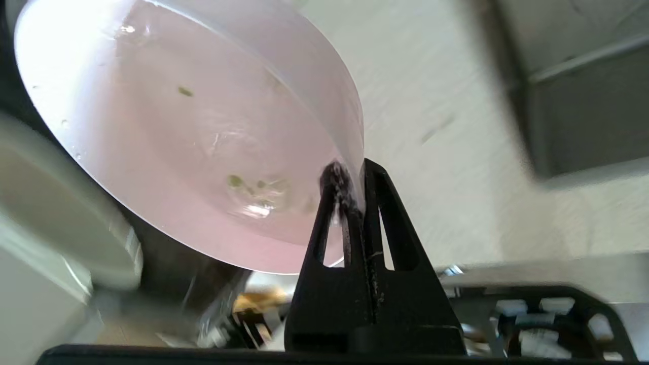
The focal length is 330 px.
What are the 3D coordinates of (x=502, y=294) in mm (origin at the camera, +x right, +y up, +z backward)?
(233, -146, -427)

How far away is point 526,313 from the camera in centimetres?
41.3

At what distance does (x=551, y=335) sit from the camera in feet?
1.293

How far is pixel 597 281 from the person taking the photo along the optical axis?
1.179ft

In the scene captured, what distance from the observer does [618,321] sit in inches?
14.41

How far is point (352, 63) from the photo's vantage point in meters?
0.302

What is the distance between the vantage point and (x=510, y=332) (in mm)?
424

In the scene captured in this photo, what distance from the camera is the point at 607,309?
1.217 feet

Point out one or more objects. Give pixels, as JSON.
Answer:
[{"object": "pale pink bowl", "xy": [203, 137]}]

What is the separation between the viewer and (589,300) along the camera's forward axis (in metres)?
0.378
